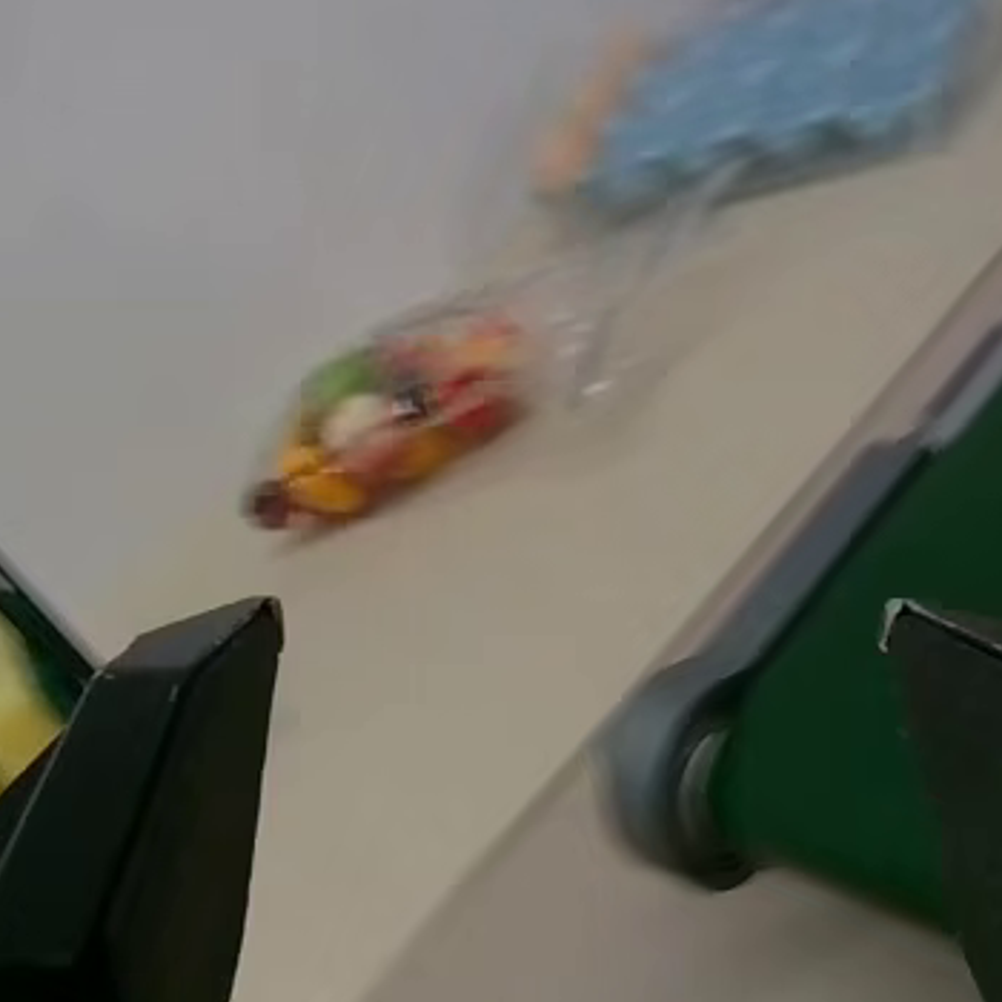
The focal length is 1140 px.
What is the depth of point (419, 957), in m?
0.322
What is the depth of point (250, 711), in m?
0.092
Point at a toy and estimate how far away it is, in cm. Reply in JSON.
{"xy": [405, 405], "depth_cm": 49.6}
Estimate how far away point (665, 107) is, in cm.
59.5
